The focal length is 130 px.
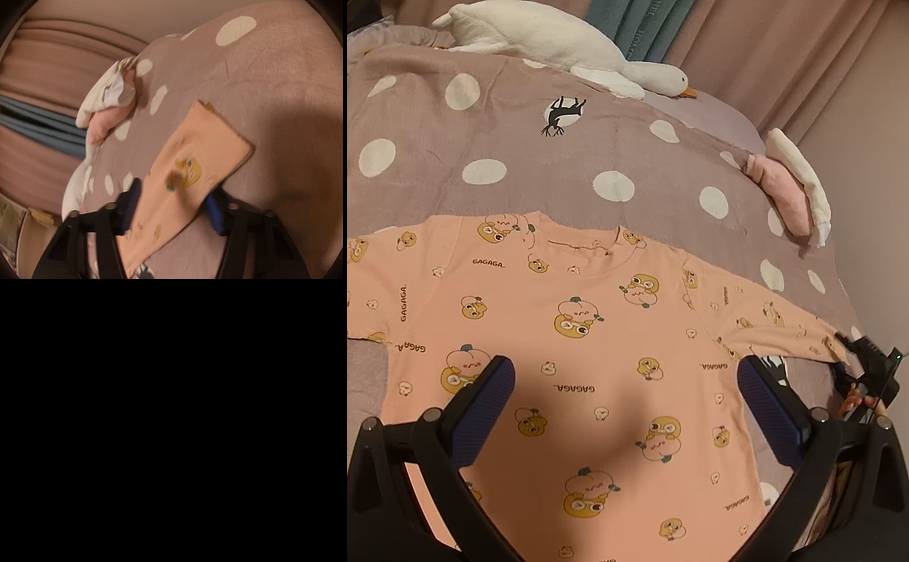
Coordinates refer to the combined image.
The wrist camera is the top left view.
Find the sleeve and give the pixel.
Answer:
[106,103]

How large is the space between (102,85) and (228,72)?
328 mm

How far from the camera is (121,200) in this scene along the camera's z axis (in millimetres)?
81

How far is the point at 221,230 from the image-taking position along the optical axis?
6.3 centimetres

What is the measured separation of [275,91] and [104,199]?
0.508 meters

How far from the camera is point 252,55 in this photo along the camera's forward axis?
0.303 ft

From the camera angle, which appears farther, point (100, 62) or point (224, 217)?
point (100, 62)

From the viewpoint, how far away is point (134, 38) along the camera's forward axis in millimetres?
861

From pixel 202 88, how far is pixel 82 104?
0.355 metres

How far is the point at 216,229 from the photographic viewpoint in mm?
68

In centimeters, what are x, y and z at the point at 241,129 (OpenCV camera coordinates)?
(5.3, -1.5, 9.2)

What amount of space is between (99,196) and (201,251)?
47.8 cm

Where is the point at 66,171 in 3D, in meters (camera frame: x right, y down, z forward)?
(-1.084, 0.225, 1.058)

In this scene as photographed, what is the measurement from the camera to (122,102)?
0.305 metres

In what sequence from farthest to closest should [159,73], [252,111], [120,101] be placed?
[120,101] > [159,73] > [252,111]

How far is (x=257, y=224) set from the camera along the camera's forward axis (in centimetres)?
5.6

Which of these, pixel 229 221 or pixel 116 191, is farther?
pixel 116 191

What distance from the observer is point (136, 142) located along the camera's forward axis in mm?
258
